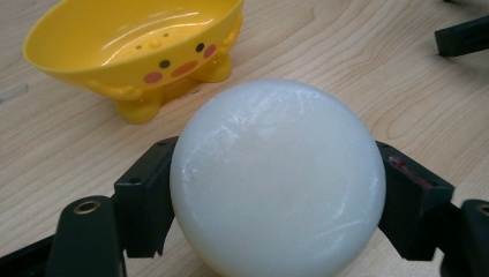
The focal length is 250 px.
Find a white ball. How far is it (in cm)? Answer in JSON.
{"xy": [277, 177], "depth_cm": 6.8}
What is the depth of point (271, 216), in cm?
6.5
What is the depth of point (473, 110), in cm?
17.4
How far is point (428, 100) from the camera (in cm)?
17.8
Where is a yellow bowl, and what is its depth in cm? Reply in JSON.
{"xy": [118, 46], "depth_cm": 16.4}
